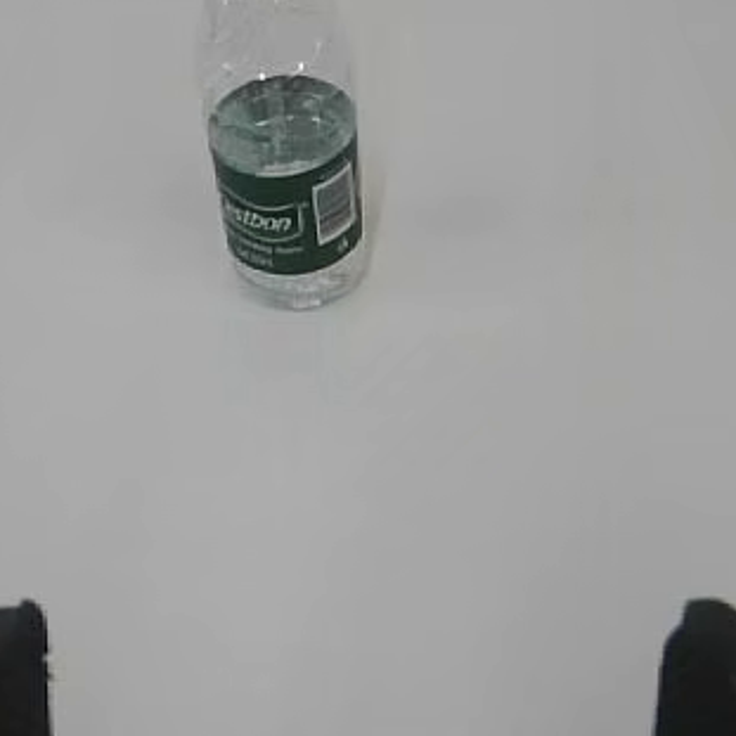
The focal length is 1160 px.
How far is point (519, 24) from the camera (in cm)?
61.5
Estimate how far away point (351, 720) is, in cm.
37.7
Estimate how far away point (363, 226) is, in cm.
48.7
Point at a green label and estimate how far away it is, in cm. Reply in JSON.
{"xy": [289, 226], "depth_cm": 45.2}
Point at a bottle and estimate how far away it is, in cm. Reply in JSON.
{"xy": [273, 50], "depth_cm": 40.6}
